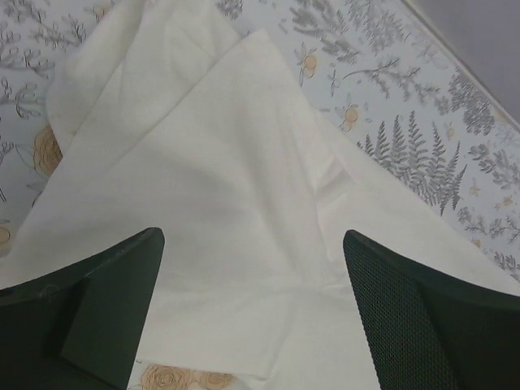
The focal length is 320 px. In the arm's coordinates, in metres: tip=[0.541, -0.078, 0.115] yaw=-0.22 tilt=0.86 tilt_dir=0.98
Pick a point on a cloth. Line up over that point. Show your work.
Cloth: pixel (190, 134)
Going straight down, the gripper lands at: (201, 210)
Gap right in the image ≈ -0.008 m
Gap up in the image ≈ 0.056 m
Image right, in the arm's axes = (cos(yaw), sin(yaw)) = (cos(-0.22), sin(-0.22)) = (0.976, -0.218)
Image up, in the arm's axes = (-sin(yaw), cos(yaw)) = (0.218, 0.976)
Move = gap right · image right + gap up · image up = -0.008 · (0.976, -0.218) + 0.056 · (0.218, 0.976) = (0.004, 0.056) m
New position = tip + move = (0.541, -0.078) + (0.004, 0.056) = (0.545, -0.022) m
Length of the move = √(0.004² + 0.056²) = 0.056 m
Lined up before the move (within 0.02 m)? 0.056 ≥ 0.02, so no
